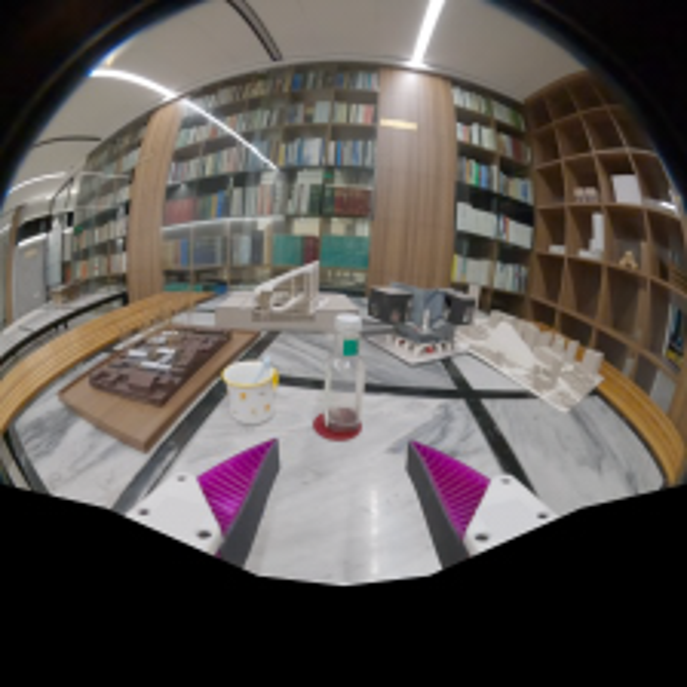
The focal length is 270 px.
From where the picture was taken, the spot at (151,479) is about 286mm away.
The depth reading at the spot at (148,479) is 284mm.
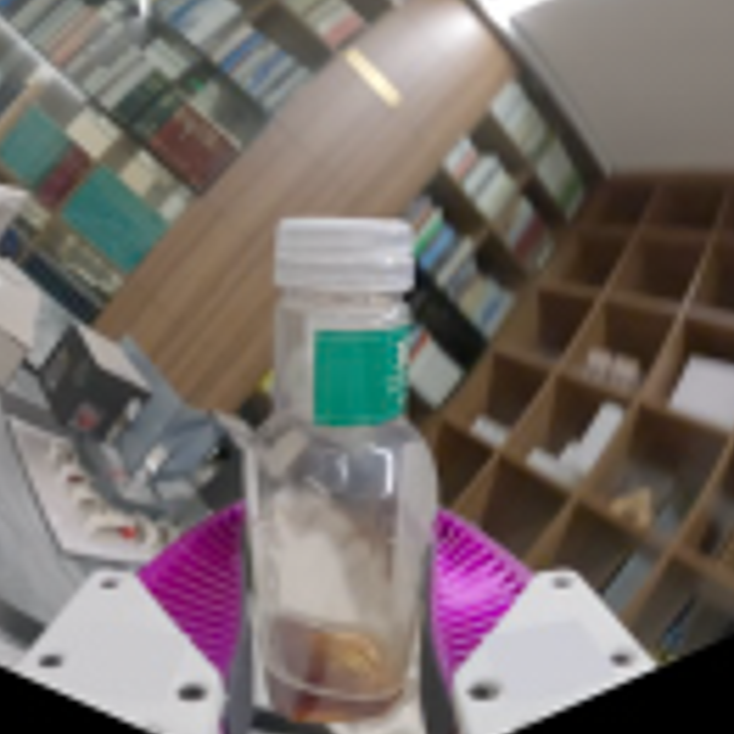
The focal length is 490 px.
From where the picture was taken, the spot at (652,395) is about 1938mm away.
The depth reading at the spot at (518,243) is 2729mm.
